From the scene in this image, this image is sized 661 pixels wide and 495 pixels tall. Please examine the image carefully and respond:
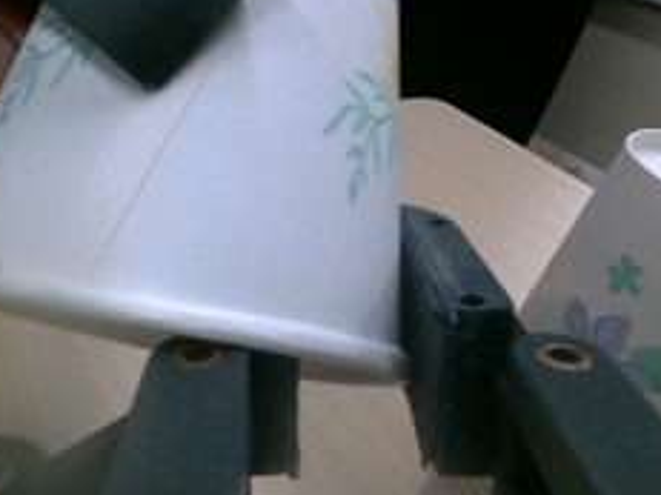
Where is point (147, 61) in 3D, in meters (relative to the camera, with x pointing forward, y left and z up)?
(0.071, 0.022, 0.022)

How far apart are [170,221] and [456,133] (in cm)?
57.9

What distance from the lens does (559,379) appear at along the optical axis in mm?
69

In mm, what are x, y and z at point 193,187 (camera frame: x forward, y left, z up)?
(71, 16, 7)

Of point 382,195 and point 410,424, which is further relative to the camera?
point 410,424

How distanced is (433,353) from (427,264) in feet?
0.044

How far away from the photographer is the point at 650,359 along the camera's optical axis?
5.43 inches

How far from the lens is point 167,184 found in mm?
70

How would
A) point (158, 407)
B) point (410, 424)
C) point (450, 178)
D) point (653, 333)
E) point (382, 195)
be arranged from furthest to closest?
1. point (450, 178)
2. point (410, 424)
3. point (653, 333)
4. point (382, 195)
5. point (158, 407)

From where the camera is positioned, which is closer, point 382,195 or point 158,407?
point 158,407

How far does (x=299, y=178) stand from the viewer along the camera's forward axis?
0.253 ft

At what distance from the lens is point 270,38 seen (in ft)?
0.253

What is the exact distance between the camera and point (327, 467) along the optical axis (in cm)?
27.3

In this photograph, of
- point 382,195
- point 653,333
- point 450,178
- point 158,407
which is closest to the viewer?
point 158,407

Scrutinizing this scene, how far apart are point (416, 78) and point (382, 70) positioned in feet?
3.495

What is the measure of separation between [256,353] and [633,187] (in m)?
0.100

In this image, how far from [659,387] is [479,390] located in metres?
0.081

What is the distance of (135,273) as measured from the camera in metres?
0.067

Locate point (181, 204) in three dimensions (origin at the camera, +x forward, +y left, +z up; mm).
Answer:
(70, 17, 5)

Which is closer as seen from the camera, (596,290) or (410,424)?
(596,290)

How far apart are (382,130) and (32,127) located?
0.047m

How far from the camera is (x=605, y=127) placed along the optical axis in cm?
159.8

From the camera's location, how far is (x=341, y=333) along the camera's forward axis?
78mm
